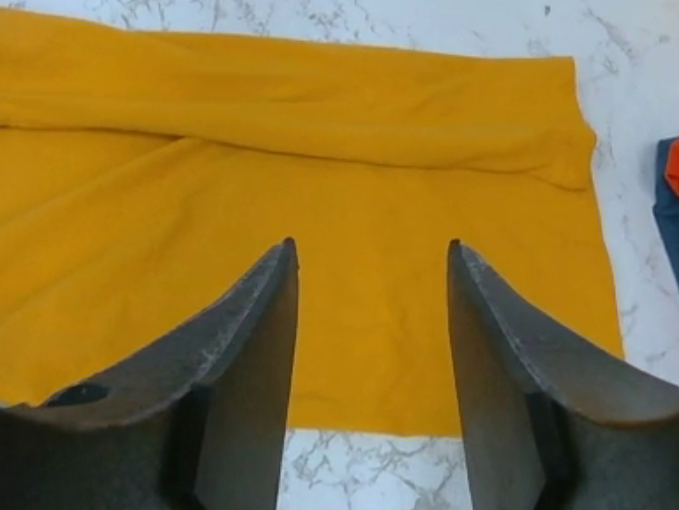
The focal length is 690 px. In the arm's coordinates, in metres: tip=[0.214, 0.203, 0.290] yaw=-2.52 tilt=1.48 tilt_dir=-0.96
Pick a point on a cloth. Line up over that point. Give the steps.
Cloth: at (48, 184)
Spot straight below the gripper: (314, 497)
Gap right in the image ≈ -0.185 m
Gap up in the image ≈ 0.182 m
Image right, in the arm's axes = (cos(yaw), sin(yaw)) = (cos(-2.52), sin(-2.52)) = (-0.813, -0.582)
Image up, in the arm's axes = (-sin(yaw), cos(yaw)) = (0.582, -0.813)
Move = gap right × image right + gap up × image up = -0.185 × (-0.813, -0.582) + 0.182 × (0.582, -0.813) = (0.256, -0.040) m
Goal = tip + move = (0.214, 0.203) + (0.256, -0.040) = (0.470, 0.163) m
Length of the move = √(0.256² + (-0.040)²) = 0.259 m
Lined up before the move (within 0.02 m)? 0.259 ≥ 0.02, so no
